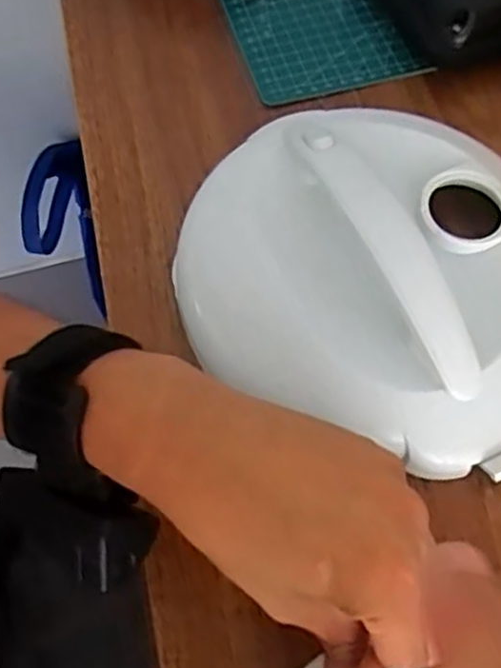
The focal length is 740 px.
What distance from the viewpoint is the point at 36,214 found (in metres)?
0.919

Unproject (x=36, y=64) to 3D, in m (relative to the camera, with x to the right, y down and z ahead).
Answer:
(-0.254, -0.320, 0.838)

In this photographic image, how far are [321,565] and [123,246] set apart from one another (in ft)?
0.733

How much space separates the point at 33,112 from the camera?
2.987ft

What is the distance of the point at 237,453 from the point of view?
259mm

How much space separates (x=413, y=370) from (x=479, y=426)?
0.127 feet

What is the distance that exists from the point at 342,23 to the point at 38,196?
1.771 feet

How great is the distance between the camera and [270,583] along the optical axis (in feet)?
0.875

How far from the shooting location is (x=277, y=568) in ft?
0.856

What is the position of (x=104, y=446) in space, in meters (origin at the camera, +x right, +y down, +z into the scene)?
(-0.053, 0.040, 0.269)

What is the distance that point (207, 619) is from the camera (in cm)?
34.1

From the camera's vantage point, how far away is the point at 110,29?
483 mm

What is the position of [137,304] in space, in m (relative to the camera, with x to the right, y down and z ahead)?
(-0.062, -0.016, 0.401)

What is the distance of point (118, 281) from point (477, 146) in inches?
8.52

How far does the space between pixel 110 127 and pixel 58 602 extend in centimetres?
30.9

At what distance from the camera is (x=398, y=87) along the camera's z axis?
466 mm

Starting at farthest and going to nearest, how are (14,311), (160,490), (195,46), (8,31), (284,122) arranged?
(8,31) → (195,46) → (284,122) → (14,311) → (160,490)

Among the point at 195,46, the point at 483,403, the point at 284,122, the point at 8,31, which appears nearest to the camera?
the point at 483,403

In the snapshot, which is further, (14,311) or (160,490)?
(14,311)

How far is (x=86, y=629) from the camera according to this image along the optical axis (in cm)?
49.7
